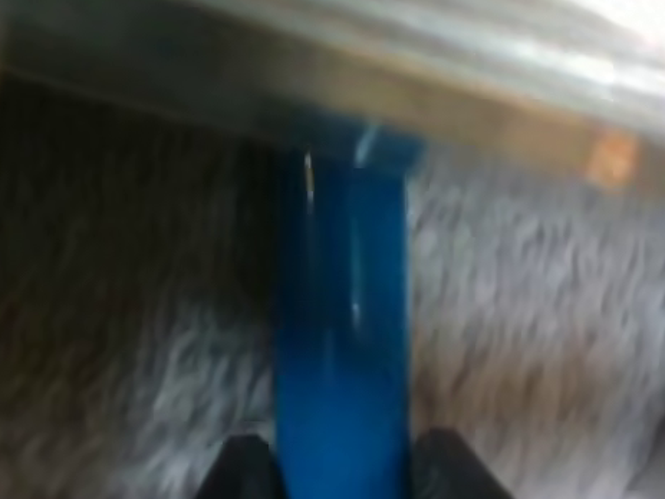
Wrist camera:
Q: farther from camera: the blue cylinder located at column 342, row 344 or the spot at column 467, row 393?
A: It's the spot at column 467, row 393.
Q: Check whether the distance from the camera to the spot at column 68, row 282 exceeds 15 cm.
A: No.
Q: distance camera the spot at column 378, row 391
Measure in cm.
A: Roughly 9.4 cm from the viewpoint.
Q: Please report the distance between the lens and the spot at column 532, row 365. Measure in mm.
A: Maybe 138 mm.
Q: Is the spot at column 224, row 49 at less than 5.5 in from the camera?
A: Yes.
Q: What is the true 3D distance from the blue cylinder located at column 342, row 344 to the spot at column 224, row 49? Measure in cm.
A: I get 4.0 cm.
